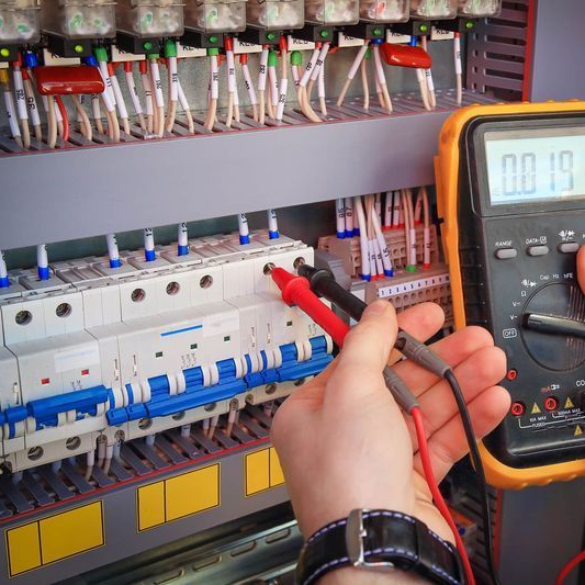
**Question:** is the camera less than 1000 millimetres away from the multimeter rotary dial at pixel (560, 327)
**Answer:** Yes.

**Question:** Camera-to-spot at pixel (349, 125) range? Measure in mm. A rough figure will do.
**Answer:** Around 706 millimetres.

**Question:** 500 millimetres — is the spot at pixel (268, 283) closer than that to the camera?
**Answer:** No.

